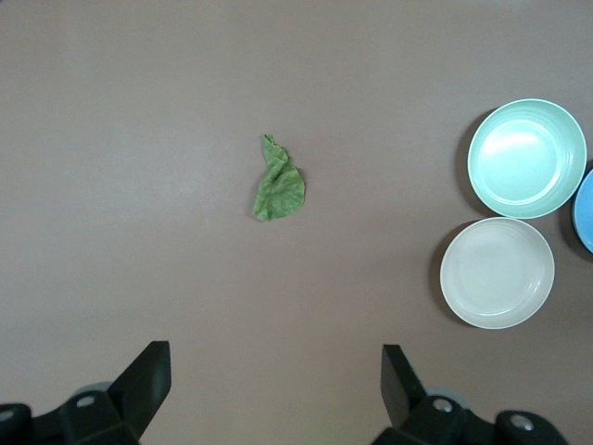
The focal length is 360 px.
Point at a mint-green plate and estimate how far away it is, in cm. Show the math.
Pixel: (528, 148)
Edges: (527, 99), (527, 218)
Span in the image = 218 - 99 = 119 px
Real span ≈ 19.8 cm
Depth = focal length * real span / span in the image = 360 * 19.8 / 119 = 59.9 cm
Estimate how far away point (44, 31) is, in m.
0.600
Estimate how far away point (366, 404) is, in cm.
67.1
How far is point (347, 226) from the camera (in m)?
0.635
